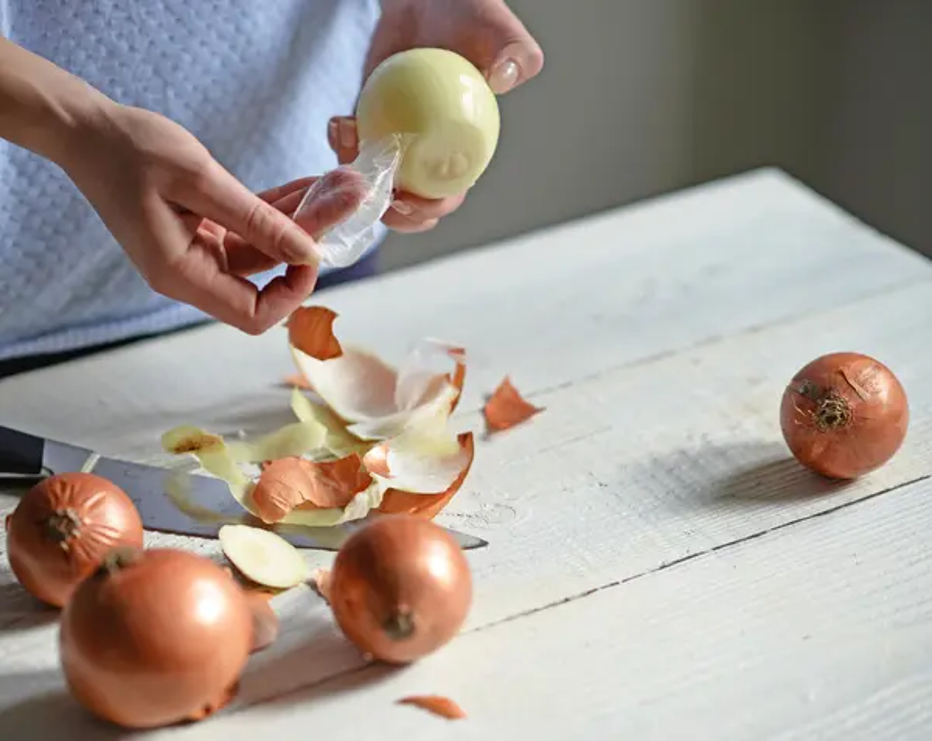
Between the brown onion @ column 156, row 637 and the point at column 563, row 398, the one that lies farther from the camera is the point at column 563, row 398.
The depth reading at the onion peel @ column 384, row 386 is 1089 mm.
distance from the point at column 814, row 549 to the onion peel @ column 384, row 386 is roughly 252 mm
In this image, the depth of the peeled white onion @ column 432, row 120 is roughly 1007 mm.
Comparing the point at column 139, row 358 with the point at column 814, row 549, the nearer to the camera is the point at column 814, row 549.
